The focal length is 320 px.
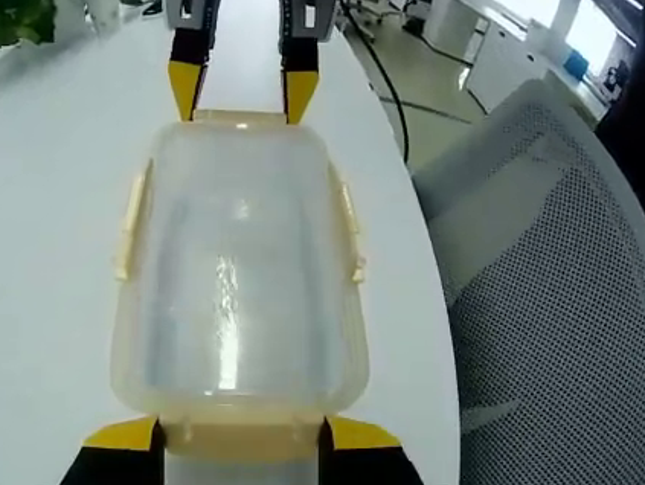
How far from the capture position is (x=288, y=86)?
0.186 meters

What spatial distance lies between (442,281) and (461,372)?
0.289ft

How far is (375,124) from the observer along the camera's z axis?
368 mm

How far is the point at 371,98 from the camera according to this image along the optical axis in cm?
40.4

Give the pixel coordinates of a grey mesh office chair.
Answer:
[555,281]

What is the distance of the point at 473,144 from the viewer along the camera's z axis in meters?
0.274

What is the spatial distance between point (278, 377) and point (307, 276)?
2.35 inches

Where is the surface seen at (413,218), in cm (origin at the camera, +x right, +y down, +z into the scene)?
(8.6, -2.3, 29.3)

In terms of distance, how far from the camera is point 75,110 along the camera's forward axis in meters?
0.285

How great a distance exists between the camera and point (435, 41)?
122.14 inches

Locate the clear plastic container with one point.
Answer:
(235, 273)

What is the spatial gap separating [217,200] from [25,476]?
23.6 centimetres

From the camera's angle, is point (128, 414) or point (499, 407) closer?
point (128, 414)

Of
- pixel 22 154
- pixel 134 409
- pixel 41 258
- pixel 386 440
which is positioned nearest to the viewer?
pixel 386 440

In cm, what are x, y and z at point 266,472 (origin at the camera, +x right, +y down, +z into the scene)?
(-2.7, 13.4, 15.3)

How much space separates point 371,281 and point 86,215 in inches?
9.36

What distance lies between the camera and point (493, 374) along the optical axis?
225 mm

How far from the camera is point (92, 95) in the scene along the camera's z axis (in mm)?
305

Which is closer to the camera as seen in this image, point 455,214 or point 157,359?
point 157,359
